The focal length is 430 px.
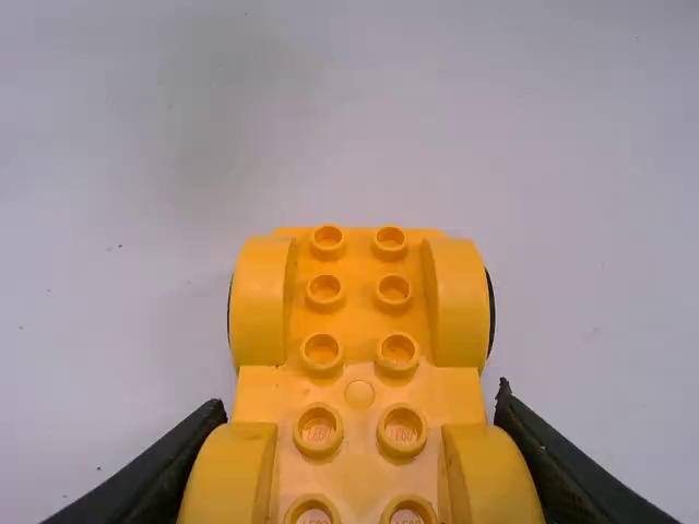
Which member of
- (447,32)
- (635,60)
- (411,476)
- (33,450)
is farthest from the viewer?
(447,32)

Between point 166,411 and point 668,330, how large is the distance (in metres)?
0.143

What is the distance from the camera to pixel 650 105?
0.625ft

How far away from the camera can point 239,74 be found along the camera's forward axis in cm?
22.8

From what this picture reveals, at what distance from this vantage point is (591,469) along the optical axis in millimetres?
65

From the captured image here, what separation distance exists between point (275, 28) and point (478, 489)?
0.276 m

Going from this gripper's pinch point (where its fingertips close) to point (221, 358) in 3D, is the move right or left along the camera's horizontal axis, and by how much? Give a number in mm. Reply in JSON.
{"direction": "left", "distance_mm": 41}

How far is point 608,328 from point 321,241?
0.087m

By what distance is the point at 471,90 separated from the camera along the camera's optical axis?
0.206 m

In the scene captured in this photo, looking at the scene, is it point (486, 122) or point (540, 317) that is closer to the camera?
point (540, 317)

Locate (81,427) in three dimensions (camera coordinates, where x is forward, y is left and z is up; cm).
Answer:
(11.3, 7.4, -4.3)

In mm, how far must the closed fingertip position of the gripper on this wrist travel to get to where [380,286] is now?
30

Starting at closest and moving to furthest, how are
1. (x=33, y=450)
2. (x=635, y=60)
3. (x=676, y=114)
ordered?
1. (x=33, y=450)
2. (x=676, y=114)
3. (x=635, y=60)

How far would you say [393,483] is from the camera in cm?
7.6

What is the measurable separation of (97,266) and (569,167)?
180mm

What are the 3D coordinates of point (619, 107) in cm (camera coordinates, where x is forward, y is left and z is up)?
(19.1, -11.8, 7.2)

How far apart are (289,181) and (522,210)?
90mm

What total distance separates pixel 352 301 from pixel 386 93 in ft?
0.474

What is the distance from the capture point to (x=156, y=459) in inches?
2.74

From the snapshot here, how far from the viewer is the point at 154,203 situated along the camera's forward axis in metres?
0.167

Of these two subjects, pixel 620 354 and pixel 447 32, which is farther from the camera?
pixel 447 32

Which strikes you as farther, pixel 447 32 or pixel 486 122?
pixel 447 32

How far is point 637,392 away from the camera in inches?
4.37

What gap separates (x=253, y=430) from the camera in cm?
7.9

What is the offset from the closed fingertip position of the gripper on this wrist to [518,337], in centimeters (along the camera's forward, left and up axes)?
(2.8, -4.6, 1.4)

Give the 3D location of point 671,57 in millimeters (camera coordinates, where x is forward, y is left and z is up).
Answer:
(216, -159, 107)

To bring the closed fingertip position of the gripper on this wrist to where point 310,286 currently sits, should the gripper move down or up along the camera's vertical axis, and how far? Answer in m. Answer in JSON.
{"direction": "up", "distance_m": 0.030}
